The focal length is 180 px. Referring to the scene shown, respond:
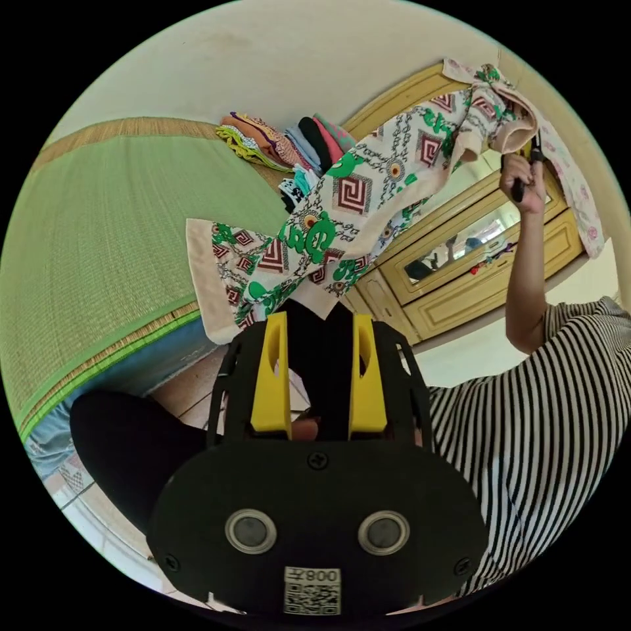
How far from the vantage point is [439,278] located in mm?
1222

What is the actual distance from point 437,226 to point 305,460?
4.844 ft

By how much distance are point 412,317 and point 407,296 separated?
0.210 m

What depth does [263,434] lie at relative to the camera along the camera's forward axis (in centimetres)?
6.1

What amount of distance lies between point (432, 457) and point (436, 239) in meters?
1.475

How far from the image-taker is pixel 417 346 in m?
1.642

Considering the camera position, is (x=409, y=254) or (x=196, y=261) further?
(x=409, y=254)

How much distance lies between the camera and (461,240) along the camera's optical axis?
3.230 feet

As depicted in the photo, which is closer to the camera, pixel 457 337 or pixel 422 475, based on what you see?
pixel 422 475

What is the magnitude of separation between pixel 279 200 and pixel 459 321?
1580 millimetres

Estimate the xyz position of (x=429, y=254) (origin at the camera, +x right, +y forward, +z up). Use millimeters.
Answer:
(834, 1182, 512)

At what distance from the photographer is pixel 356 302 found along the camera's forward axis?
1.737m

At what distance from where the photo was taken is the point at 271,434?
6.2 cm

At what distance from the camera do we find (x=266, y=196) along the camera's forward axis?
0.532m

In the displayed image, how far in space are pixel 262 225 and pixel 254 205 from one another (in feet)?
0.287

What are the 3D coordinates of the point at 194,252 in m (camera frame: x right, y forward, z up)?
(-0.229, 0.284, 0.131)

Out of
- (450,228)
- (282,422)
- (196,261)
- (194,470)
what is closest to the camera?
(194,470)

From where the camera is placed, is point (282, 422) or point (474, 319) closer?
point (282, 422)

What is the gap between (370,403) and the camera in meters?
0.069

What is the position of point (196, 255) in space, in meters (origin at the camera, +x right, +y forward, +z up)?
(-0.224, 0.285, 0.124)

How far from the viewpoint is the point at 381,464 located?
0.045m

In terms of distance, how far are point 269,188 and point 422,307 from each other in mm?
1424

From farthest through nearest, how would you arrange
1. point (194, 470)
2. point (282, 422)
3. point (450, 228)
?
point (450, 228) → point (282, 422) → point (194, 470)
